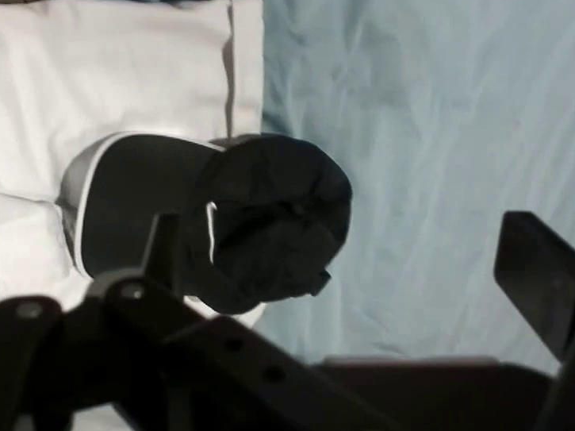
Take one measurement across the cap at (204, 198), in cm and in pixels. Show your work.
True size ≈ 12.4 cm
Opposite edges: (203, 302), (206, 142)
Size in pixels = √((206 − 203)² + (302 − 142)²) = 160 px
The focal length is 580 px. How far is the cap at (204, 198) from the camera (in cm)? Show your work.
Distance = focal length × true size ÷ size in pixels = 580 × 12.4 ÷ 160 = 45.0 cm
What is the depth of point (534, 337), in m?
0.96
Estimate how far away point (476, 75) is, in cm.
68.0
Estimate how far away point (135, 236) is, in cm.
42.0
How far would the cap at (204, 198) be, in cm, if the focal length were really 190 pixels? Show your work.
Distance = focal length × true size ÷ size in pixels = 190 × 12.4 ÷ 160 = 14.7 cm
